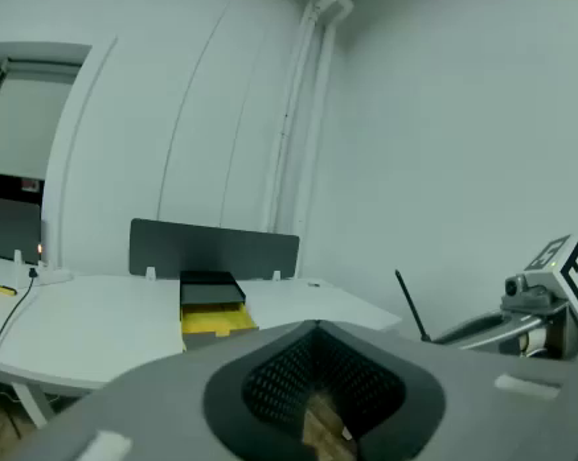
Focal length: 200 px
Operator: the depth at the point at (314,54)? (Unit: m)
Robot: The point at (314,54) sits about 1.166 meters away.
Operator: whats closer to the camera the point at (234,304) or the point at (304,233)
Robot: The point at (234,304) is in front.
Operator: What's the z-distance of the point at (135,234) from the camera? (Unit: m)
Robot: The depth is 0.725 meters.
